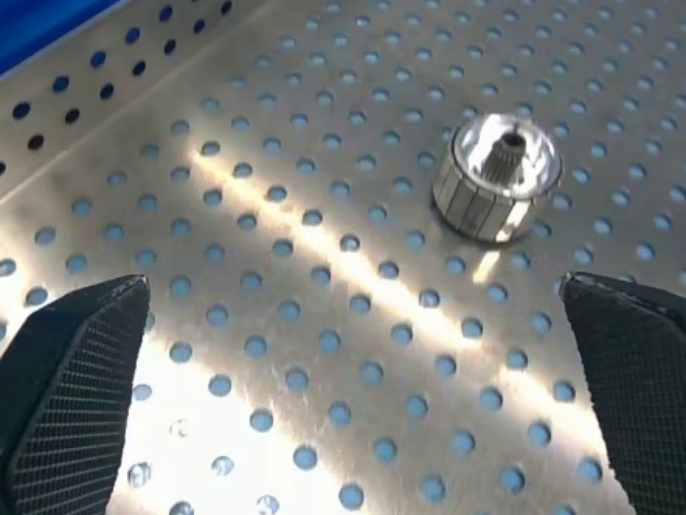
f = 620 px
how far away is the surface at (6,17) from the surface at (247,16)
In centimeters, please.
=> 11.1 centimeters.
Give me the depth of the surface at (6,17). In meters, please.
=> 0.170 meters.
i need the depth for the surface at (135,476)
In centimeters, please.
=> 16.3 centimeters.
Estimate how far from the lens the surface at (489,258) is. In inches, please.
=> 8.5 inches.
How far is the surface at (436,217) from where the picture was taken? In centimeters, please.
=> 22.0 centimeters.
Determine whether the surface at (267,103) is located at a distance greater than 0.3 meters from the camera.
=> No.
